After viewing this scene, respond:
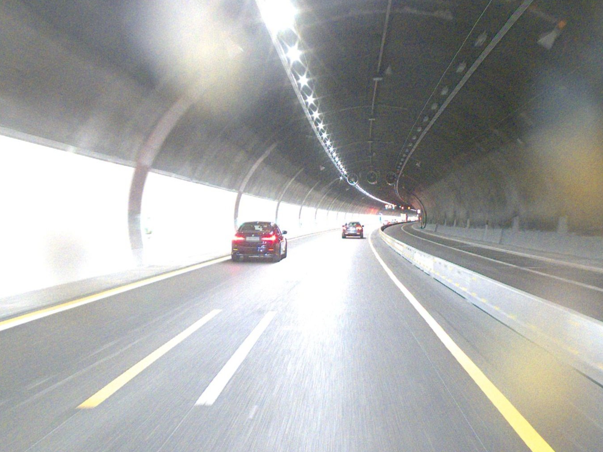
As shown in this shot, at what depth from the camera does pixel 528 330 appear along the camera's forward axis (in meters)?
9.48

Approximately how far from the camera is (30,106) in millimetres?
14788

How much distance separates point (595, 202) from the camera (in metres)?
28.2

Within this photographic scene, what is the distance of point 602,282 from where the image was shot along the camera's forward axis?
58.5ft

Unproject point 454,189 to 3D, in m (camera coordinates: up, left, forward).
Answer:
(3.24, -14.27, 66.42)

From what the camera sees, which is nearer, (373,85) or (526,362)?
(526,362)

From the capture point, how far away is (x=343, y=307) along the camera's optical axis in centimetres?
1296

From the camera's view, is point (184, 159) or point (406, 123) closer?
point (184, 159)

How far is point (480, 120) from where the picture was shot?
37272 millimetres

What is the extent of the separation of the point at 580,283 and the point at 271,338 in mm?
11111

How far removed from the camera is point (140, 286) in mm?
17089

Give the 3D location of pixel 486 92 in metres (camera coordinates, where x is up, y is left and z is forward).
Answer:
(5.68, -8.24, 31.63)

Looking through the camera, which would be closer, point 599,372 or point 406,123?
point 599,372

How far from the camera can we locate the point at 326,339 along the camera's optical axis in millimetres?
9433

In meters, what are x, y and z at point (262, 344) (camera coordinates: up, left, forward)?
(-1.43, 0.49, 9.22)

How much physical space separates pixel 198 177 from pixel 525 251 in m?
16.0

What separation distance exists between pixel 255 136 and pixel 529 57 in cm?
1618

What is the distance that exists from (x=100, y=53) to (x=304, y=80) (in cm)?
1566

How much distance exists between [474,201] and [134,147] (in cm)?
4086

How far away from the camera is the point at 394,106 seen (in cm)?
4380

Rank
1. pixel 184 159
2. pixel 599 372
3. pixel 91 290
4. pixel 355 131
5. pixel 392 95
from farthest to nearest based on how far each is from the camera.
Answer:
pixel 355 131 > pixel 392 95 > pixel 184 159 > pixel 91 290 > pixel 599 372

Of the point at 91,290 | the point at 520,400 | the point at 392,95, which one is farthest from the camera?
the point at 392,95

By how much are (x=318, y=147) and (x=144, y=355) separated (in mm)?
49430
